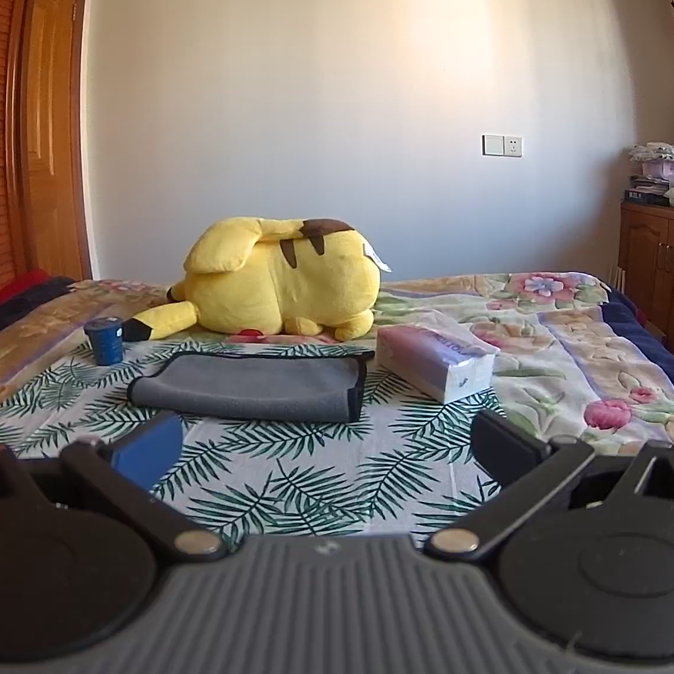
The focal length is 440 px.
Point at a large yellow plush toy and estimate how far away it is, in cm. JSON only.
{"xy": [295, 277], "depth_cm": 80.0}
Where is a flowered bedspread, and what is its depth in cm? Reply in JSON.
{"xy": [567, 375], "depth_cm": 59.8}
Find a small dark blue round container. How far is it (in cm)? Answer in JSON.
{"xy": [105, 332], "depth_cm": 61.9}
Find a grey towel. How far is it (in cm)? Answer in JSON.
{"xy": [200, 383], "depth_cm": 55.7}
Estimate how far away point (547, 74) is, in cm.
146.3
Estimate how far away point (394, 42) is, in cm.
152.1
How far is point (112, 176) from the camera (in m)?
1.828
